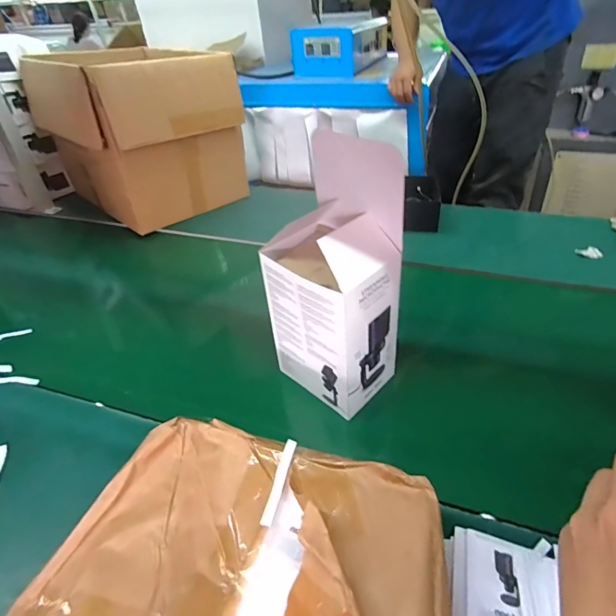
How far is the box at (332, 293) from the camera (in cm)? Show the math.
Endpoints: (360, 137), (343, 417)
True span ≈ 38.0 cm
Apparent span = √((360 − 343)² + (417 − 137)²) = 281 px
Focal length ≈ 400 px
Distance from the camera = focal length × true span / apparent span = 400 × 38.0 / 281 = 54.1 cm
